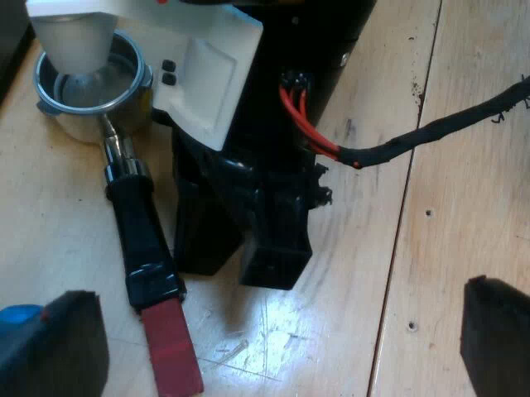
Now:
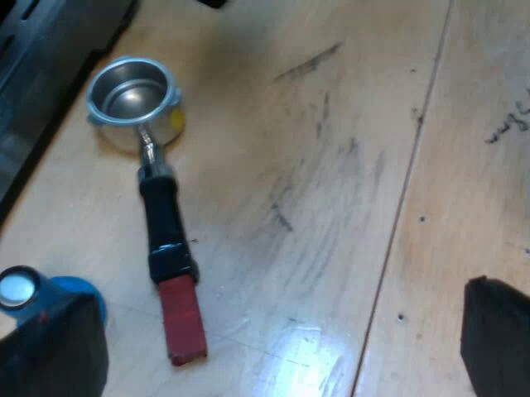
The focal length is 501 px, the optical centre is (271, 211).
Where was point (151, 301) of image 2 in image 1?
[130, 325]
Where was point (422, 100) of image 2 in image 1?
[422, 73]
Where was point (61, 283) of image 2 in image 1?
[20, 314]
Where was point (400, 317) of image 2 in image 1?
[410, 325]
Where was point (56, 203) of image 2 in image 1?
[2, 209]
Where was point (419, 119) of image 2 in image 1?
[420, 95]
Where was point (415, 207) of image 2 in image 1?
[420, 199]
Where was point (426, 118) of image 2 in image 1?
[427, 94]
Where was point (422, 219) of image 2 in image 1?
[428, 213]
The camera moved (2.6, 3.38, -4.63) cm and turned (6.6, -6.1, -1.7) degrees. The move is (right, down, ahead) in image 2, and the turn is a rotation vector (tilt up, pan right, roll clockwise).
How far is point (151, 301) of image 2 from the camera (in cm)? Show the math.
In image 1: (130, 325)
Lens distortion: small
Corrected for the turn = (130, 325) rotated by (-6.6, 6.1, 1.7) degrees = (178, 380)
Disparity in y = 380 - 301 = 79 px
Pixels from centre = 380 - 211 = 169 px
Depth = (focal length * move down - pixels from centre * move ahead) / disparity = (501 * 3.38 - 169 * (-4.63)) / 79 = (1693.38 - (-782.47)) / 79 = 2475.85 / 79 = 31.3 cm
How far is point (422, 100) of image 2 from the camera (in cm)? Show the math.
In image 1: (422, 73)
Lens distortion: small
Corrected for the turn = (422, 73) rotated by (-6.6, 6.1, 1.7) degrees = (481, 135)
Disparity in x = 481 - 422 = 59 px
Pixels from centre = 481 - 271 = 210 px
Depth = (focal length * move right - pixels from centre * move ahead) / disparity = (501 * 2.6 - 210 * (-4.63)) / 59 = (1302.6 - (-972.3)) / 59 = 2274.9 / 59 = 38.6 cm
